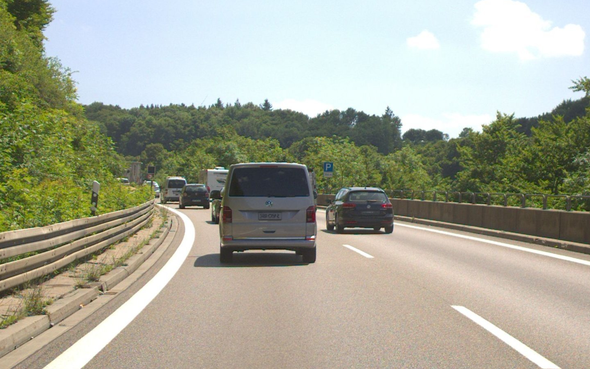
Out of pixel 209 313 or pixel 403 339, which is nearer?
pixel 403 339

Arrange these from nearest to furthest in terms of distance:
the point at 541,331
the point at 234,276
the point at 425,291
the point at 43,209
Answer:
1. the point at 541,331
2. the point at 425,291
3. the point at 43,209
4. the point at 234,276

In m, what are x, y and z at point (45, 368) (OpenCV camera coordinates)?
(-2.05, 1.50, 11.54)

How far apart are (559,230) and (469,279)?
50.9 feet

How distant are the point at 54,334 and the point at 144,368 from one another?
281 centimetres

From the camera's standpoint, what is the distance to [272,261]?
88.4 ft

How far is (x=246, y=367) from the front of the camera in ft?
38.1

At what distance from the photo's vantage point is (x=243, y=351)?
12.7 meters

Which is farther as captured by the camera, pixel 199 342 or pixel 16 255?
pixel 16 255

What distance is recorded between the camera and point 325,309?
55.7ft

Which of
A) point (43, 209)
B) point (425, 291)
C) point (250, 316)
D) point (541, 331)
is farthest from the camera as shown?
point (43, 209)

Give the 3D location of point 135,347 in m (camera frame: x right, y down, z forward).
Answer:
(-1.48, 1.50, 13.02)

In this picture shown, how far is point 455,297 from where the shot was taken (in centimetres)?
1887

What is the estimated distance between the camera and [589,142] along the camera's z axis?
2411 inches

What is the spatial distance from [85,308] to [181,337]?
10.5ft

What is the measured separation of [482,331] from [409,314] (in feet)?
6.05

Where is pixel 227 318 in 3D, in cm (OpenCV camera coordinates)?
(-76, 151, 1593)

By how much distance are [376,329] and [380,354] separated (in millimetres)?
2333

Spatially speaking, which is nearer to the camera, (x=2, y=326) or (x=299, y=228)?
(x=2, y=326)

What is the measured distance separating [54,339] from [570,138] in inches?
2012

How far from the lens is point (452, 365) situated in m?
11.8

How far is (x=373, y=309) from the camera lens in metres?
17.3

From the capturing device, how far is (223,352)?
12.7 metres
